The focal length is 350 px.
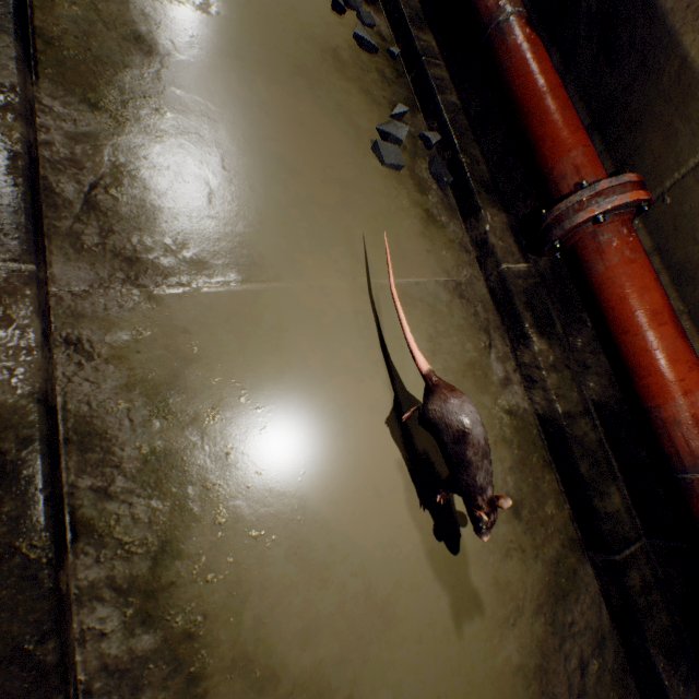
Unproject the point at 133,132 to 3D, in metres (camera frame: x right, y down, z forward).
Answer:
(-0.70, -0.71, 1.14)

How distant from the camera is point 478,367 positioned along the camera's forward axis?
4.93 feet

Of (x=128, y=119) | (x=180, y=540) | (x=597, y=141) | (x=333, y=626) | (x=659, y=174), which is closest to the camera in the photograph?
(x=180, y=540)

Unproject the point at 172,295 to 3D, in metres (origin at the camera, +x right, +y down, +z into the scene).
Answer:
(-0.52, -0.16, 1.03)

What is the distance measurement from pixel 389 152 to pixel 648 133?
97 cm

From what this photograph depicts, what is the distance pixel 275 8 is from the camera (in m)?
1.66

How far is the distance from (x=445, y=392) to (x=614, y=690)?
1358mm

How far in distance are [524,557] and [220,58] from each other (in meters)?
2.27

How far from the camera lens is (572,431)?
1450mm

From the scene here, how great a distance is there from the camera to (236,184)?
1.25 metres

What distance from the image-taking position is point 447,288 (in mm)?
1572

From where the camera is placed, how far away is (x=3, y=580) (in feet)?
2.05

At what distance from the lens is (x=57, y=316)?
892mm

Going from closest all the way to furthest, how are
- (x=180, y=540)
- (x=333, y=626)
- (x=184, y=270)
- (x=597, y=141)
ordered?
(x=180, y=540), (x=333, y=626), (x=184, y=270), (x=597, y=141)

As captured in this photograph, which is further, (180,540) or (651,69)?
(651,69)

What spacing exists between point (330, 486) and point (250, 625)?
1.25ft

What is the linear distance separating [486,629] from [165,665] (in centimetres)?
95

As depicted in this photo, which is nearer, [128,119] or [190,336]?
[190,336]

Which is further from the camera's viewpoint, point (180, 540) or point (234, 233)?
point (234, 233)

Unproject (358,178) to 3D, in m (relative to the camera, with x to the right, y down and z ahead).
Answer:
(0.04, -0.75, 1.54)

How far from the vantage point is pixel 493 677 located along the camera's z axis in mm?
1099

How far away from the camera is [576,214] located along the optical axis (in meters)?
1.31

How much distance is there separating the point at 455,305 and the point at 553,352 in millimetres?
478
